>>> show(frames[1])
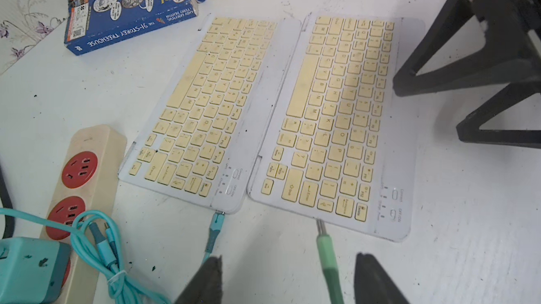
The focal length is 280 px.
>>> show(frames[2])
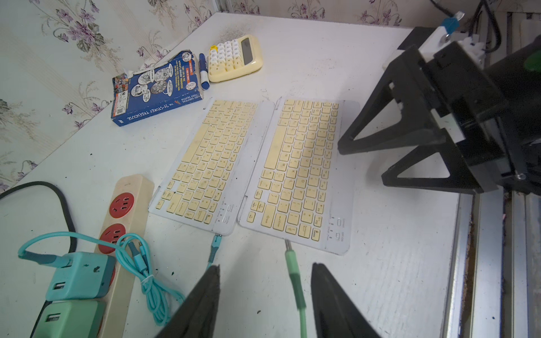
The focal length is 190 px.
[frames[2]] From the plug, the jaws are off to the right as seen in the photo.
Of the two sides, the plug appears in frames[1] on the left.
